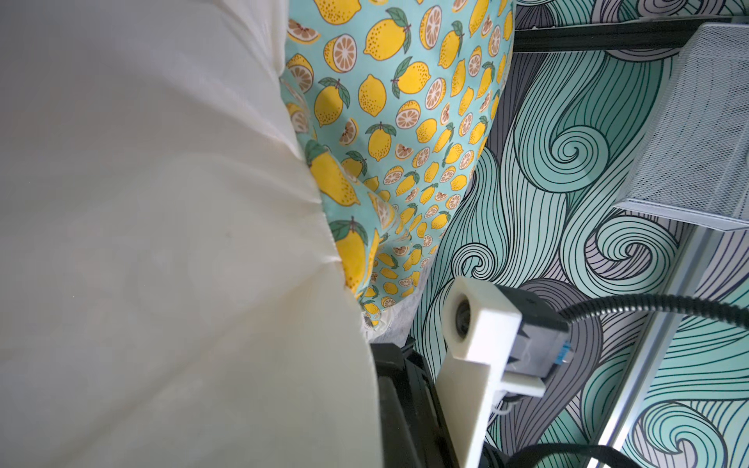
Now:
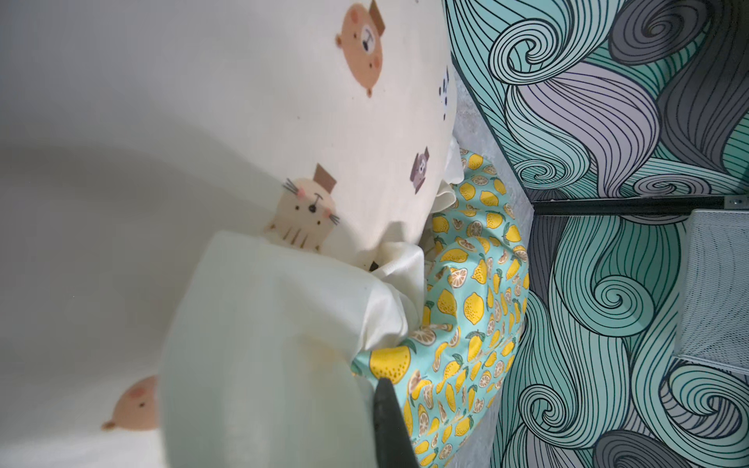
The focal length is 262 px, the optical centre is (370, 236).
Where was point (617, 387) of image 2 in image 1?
[548, 240]
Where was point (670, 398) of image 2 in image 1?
[593, 248]
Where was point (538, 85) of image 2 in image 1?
out of view
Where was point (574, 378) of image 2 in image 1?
[509, 235]
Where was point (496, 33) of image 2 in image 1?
out of view
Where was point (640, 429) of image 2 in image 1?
[558, 277]
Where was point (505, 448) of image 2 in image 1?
[432, 300]
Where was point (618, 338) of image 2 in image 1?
[562, 194]
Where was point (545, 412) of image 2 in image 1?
[475, 267]
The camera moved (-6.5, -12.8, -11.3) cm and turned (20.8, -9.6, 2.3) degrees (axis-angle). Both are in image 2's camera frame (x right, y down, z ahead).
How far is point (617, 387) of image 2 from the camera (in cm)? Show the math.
Same point in image 1: (548, 240)
Lens distortion: small, but non-square pixels can throw off triangulation
Depth ≈ 57.1 cm
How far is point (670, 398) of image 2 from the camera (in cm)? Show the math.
Same point in image 1: (593, 248)
Lens distortion: small, but non-square pixels can throw off triangulation
Depth ≈ 51.7 cm
